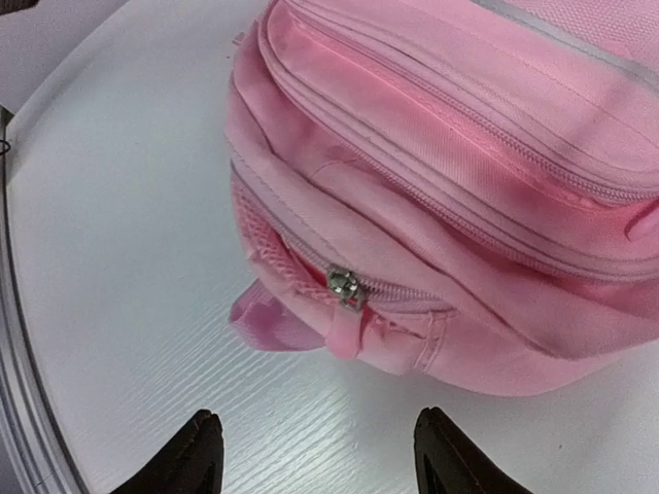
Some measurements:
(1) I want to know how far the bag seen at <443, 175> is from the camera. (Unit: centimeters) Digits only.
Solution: 11.6
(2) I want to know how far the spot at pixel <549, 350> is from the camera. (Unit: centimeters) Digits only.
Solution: 9.4
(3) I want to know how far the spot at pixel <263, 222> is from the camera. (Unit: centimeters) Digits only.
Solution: 15.1
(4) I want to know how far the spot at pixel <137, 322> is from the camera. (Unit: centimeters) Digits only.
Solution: 23.2
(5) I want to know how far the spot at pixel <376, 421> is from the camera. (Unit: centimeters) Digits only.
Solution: 17.9
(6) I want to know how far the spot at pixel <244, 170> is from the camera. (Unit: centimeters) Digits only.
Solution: 13.9
